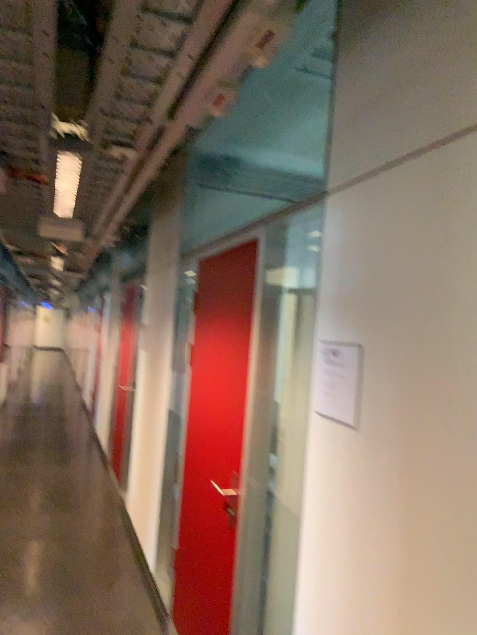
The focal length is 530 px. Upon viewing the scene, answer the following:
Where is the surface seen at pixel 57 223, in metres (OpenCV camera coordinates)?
(-1.02, -0.49, 2.98)

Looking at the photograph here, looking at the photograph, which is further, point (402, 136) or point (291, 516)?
point (291, 516)

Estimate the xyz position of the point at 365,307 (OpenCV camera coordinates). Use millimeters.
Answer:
(337, -8, 1396)

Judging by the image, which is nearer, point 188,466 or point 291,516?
point 291,516

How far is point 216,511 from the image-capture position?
2.50 m

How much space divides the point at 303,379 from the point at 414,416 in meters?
0.86

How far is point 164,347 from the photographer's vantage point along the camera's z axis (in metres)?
4.15

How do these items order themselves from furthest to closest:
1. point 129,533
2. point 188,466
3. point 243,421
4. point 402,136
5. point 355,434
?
point 129,533 → point 188,466 → point 243,421 → point 355,434 → point 402,136

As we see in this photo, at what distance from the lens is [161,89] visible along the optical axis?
4.39 ft

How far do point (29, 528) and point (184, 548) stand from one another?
72.6 inches

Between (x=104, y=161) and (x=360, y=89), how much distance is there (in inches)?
35.7

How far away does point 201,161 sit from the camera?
3.66 metres

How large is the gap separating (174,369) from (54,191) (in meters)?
1.99

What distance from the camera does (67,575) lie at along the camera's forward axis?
3.57 meters

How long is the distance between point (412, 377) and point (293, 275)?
93 cm

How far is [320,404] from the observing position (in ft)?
5.34

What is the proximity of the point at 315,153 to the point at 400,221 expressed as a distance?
279cm

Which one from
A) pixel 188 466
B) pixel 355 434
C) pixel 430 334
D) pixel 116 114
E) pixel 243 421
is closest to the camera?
pixel 430 334

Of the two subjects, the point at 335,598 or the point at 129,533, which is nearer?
the point at 335,598

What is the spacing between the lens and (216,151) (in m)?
3.70

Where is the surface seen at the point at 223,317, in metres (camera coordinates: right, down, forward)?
(-0.07, 0.03, 2.60)

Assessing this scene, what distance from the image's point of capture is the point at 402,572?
116 cm

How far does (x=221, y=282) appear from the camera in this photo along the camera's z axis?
2.68 metres
